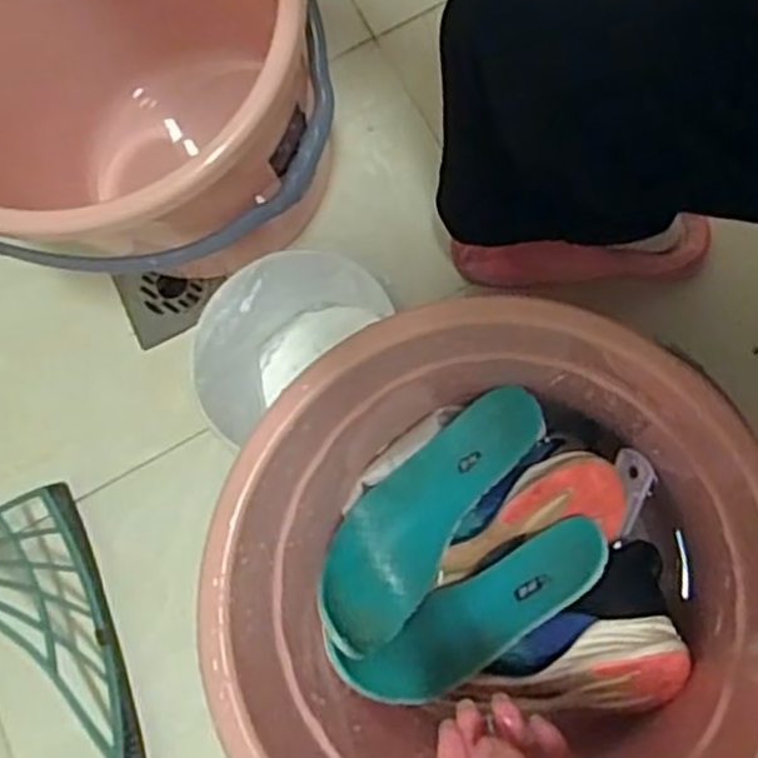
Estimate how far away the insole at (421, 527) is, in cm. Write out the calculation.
Endpoints: (515, 385), (332, 640)
Actual size ≈ 23.6 cm
Size in pixels = √((515 − 332)² + (640 − 385)²) = 314 px
Focal length ≈ 830 px
Distance = focal length × actual size ÷ size in pixels = 830 × 23.6 ÷ 314 = 62.4 cm
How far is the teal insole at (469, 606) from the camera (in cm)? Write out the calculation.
Endpoints: (337, 674), (608, 544)
Actual size ≈ 21.2 cm
Size in pixels = √((608 − 337)² + (674 − 544)²) = 301 px
Distance = focal length × actual size ÷ size in pixels = 830 × 21.2 ÷ 301 = 58.5 cm
